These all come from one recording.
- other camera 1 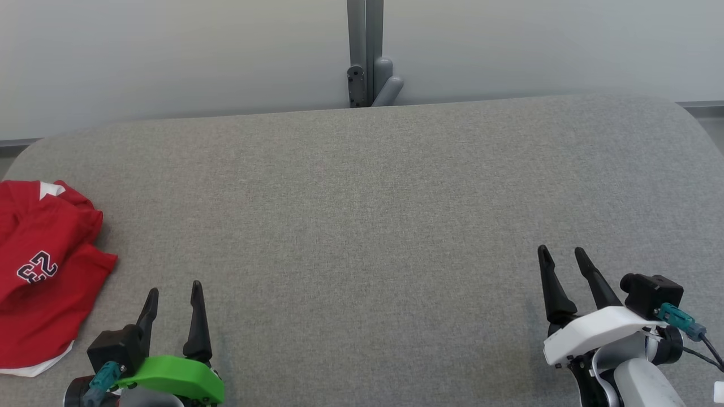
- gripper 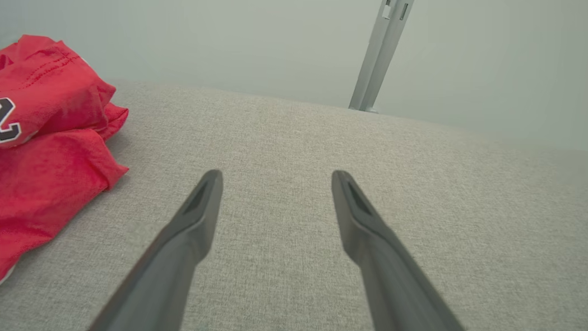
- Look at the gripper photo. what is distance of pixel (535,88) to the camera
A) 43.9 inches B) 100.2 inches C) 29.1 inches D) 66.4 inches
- C
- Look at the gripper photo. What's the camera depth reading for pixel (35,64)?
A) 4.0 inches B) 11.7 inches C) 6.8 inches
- C
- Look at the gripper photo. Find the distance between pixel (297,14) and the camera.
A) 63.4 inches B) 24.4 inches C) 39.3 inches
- B
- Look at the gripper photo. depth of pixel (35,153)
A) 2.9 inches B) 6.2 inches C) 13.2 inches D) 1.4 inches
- B
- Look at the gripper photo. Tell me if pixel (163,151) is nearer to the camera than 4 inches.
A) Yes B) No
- B
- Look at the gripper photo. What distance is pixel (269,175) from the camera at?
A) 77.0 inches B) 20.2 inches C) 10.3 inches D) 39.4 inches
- C
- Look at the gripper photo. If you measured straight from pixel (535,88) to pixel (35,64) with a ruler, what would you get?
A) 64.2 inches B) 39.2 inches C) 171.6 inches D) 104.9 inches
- B
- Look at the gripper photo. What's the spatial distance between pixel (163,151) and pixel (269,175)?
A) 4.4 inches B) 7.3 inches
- A
